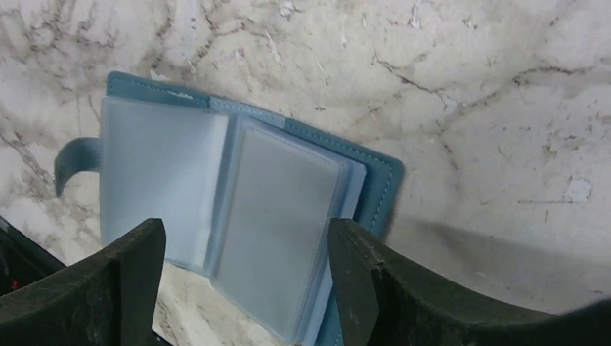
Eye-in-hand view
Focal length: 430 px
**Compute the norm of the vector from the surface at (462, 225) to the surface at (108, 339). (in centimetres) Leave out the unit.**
12.4

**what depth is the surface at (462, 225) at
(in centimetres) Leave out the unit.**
16.0

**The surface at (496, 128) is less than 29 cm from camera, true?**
yes

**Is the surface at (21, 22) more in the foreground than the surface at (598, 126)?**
no

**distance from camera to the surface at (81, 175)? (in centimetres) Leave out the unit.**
31.2

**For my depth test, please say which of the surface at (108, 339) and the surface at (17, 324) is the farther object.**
surface at (108, 339)

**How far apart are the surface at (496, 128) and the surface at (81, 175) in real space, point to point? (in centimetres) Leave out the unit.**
28.8

